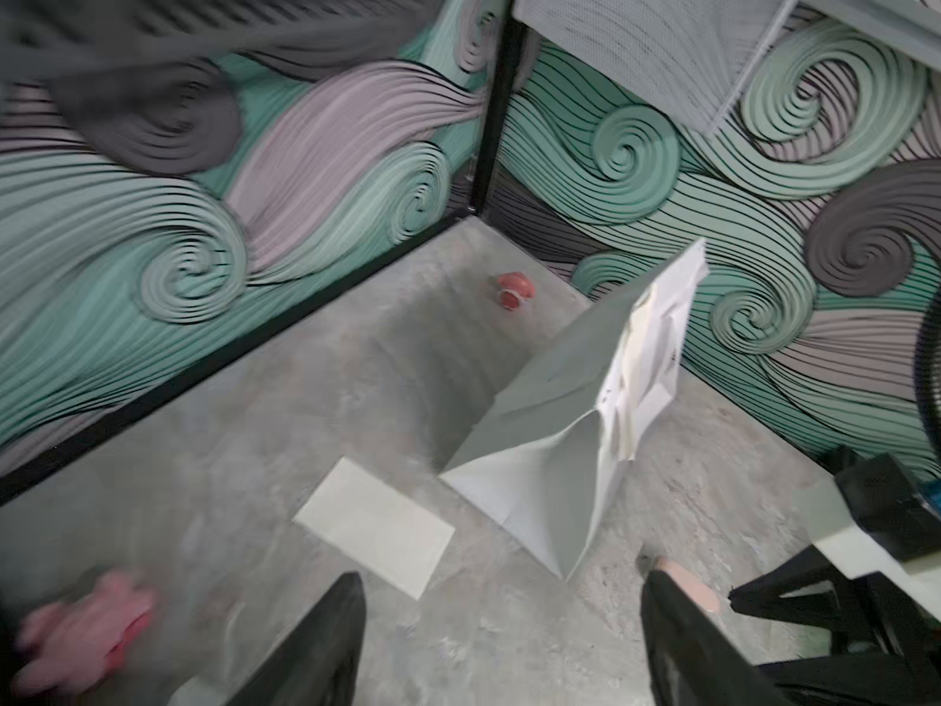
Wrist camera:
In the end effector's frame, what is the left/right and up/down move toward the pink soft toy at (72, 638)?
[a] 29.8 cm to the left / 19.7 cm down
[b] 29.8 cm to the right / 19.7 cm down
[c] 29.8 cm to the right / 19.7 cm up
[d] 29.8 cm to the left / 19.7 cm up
a

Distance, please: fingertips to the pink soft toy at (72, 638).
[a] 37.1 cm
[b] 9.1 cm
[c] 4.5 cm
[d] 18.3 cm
a

